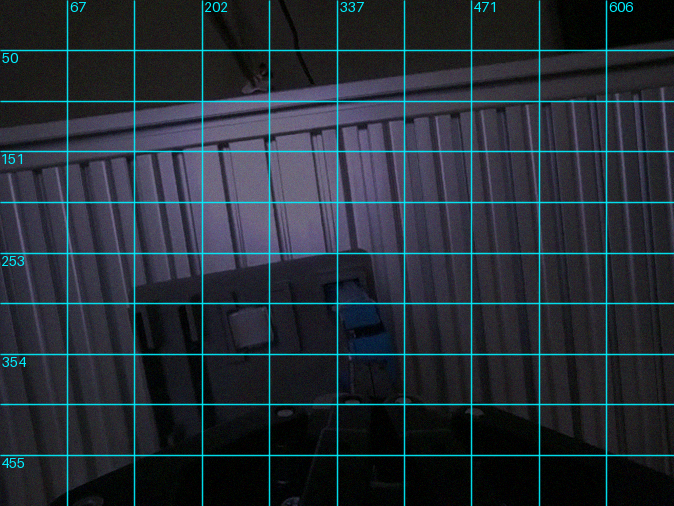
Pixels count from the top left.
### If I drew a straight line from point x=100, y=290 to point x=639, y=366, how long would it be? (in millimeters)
about 481 mm

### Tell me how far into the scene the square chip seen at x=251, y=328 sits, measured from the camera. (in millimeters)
about 340 mm

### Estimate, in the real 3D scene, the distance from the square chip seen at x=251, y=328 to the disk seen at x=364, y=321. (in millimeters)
about 167 mm

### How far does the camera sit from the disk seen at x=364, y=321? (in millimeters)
about 198 mm

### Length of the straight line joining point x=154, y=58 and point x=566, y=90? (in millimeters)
about 1051 mm

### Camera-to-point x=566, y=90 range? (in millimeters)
about 354 mm

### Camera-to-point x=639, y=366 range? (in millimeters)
about 372 mm

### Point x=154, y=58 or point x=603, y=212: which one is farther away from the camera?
point x=154, y=58

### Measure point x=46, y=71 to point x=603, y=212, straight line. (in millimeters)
about 1295 mm

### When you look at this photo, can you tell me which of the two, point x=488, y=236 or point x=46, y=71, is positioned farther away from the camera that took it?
point x=46, y=71

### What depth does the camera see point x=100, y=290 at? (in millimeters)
about 352 mm

